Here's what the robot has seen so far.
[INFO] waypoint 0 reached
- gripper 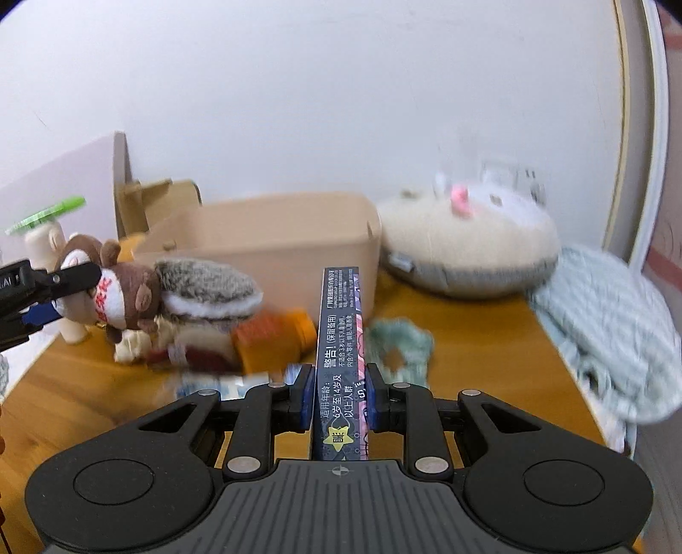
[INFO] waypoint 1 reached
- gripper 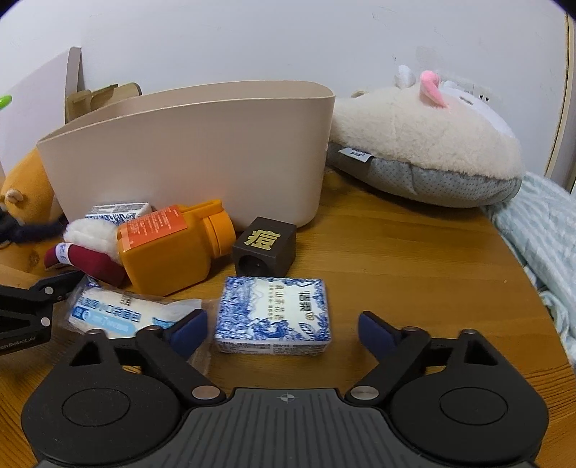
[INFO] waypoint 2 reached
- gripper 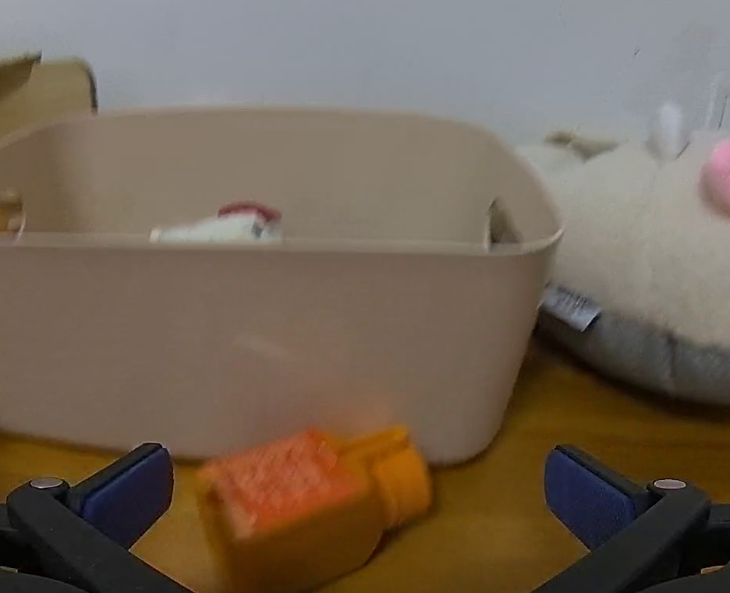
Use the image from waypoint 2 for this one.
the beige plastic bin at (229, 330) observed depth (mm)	193
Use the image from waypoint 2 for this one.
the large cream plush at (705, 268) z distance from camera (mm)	239
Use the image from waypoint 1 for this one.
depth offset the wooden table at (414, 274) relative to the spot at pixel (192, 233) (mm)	37
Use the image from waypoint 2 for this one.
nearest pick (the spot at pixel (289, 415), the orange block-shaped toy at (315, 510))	orange block-shaped toy at (315, 510)
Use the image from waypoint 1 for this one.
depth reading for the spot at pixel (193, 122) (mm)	154
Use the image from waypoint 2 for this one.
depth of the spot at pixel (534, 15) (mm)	444
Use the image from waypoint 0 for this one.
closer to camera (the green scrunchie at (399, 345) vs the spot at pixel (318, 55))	green scrunchie at (399, 345)
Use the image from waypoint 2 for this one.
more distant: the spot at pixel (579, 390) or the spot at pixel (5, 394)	spot at pixel (579, 390)
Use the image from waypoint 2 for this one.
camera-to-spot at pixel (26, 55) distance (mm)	454
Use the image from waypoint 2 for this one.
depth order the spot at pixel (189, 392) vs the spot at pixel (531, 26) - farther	spot at pixel (531, 26)
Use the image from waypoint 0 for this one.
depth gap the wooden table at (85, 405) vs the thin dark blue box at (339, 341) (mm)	129
